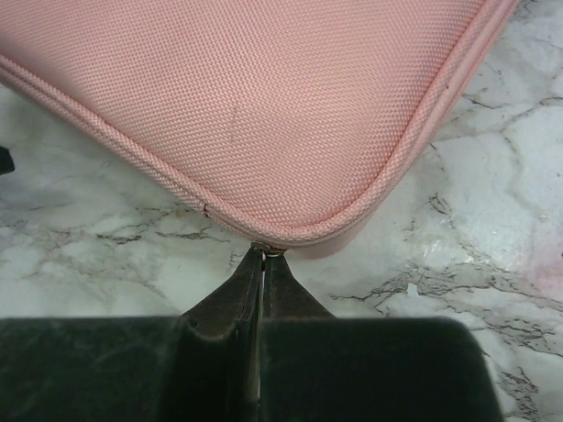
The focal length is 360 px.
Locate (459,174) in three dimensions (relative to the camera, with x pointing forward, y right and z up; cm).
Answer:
(20.5, 10.2, 2.1)

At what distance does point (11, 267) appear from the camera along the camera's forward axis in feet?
0.759

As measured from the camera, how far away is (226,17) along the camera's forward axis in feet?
0.441

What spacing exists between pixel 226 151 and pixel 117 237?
140 millimetres

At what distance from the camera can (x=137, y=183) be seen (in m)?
0.233

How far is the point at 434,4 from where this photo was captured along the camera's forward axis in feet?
0.429

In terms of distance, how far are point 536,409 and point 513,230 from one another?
0.290 ft

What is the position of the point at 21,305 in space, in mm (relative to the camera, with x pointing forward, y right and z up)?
(224, -164, -60)

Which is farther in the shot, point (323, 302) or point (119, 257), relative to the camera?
point (119, 257)

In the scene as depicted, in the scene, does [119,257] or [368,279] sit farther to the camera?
[119,257]

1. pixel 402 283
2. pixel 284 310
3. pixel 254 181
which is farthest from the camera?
pixel 402 283

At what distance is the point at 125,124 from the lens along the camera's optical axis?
5.06 inches

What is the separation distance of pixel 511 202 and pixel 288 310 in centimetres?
17.2

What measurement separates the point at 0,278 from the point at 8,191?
0.060 m

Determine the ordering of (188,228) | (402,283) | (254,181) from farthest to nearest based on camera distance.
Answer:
(188,228) → (402,283) → (254,181)

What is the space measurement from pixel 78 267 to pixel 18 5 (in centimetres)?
14.4

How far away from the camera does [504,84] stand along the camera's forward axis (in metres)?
0.214

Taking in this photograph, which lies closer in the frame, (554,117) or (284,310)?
(284,310)

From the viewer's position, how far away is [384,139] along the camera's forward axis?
11.7 cm

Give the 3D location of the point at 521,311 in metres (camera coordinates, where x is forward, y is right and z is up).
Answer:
(0.184, 0.124, -0.052)

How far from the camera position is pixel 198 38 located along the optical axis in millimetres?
133

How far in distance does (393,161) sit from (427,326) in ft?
0.292

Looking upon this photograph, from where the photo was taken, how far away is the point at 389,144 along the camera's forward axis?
0.117 m
